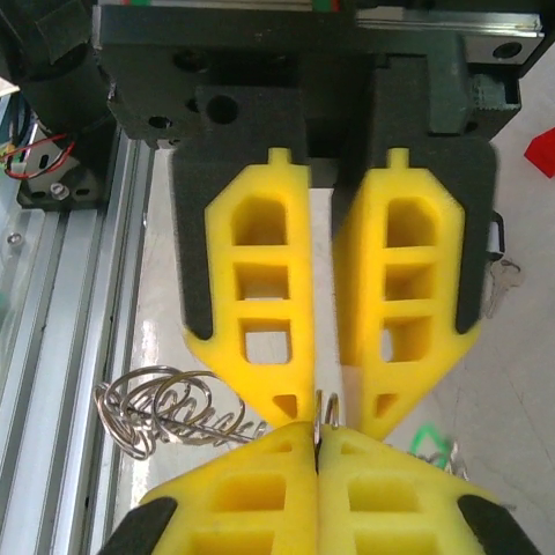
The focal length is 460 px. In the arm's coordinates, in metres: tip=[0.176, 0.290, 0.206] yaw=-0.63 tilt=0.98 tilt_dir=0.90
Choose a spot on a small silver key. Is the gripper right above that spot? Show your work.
Small silver key: at (504, 281)
Spot straight below the gripper: (297, 505)
Gap right in the picture ~ 0.151 m
Gap up in the picture ~ 0.148 m
Picture right, in the arm's axes = (cos(yaw), sin(yaw)) = (cos(-0.63), sin(-0.63)) = (0.808, -0.589)
Picture up, in the arm's axes = (-sin(yaw), cos(yaw)) = (0.589, 0.808)
Move = gap right * picture right + gap up * picture up = 0.151 * (0.808, -0.589) + 0.148 * (0.589, 0.808) = (0.209, 0.031) m
Target = tip + move = (0.176, 0.290) + (0.209, 0.031) = (0.385, 0.321) m
Distance to move = sqrt(0.209**2 + 0.031**2) = 0.211 m
Lined up (within 0.02 m)? 0.211 >= 0.02, so no
